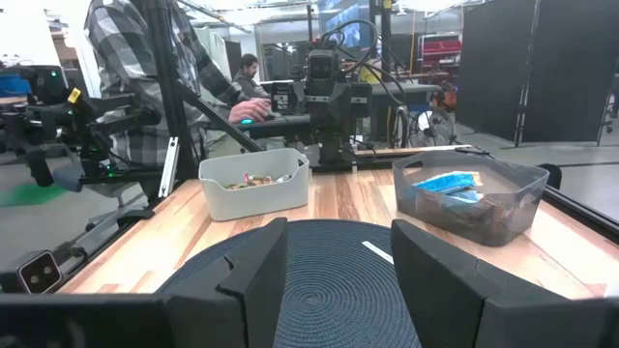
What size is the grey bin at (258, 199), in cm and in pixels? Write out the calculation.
True span ≈ 18.3 cm
Edges: (203, 191), (308, 175)
Apparent span = sqrt((308 - 203)^2 + (191 - 175)^2) = 106 px
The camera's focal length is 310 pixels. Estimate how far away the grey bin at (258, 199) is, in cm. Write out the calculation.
Depth = focal length * true span / apparent span = 310 * 18.3 / 106 = 53.5 cm
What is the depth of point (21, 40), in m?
3.500
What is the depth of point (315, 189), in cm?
66.6
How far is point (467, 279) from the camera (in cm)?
6.4
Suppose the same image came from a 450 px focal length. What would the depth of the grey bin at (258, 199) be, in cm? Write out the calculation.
Depth = focal length * true span / apparent span = 450 * 18.3 / 106 = 77.7 cm
